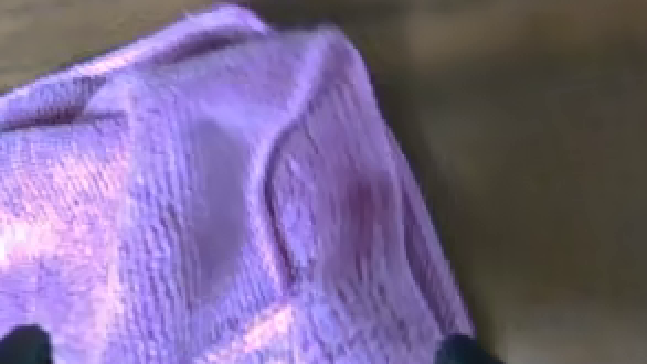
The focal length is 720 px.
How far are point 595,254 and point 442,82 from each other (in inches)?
1.93

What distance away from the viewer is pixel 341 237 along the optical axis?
0.501ft

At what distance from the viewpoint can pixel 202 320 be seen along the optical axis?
153mm

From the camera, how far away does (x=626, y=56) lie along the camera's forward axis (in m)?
0.160

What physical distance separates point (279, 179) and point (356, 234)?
2.0 cm

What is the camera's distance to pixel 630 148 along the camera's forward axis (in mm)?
157

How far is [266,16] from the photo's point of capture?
183mm

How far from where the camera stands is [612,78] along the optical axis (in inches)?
6.30

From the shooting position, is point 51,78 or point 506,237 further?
point 51,78

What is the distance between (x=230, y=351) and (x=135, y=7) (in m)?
0.098

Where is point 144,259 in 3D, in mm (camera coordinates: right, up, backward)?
(-37, -16, -147)

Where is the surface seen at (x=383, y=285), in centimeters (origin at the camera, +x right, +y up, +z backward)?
(1.2, -2.1, -15.2)

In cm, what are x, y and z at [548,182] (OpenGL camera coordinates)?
(4.8, 0.0, -16.1)

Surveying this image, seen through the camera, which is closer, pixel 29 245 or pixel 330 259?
pixel 330 259

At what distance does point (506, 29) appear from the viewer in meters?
0.167

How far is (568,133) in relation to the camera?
161 mm

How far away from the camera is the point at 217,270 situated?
6.07 inches

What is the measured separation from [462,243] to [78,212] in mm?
89

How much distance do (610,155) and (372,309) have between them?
0.197 ft

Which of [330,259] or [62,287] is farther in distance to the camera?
[62,287]
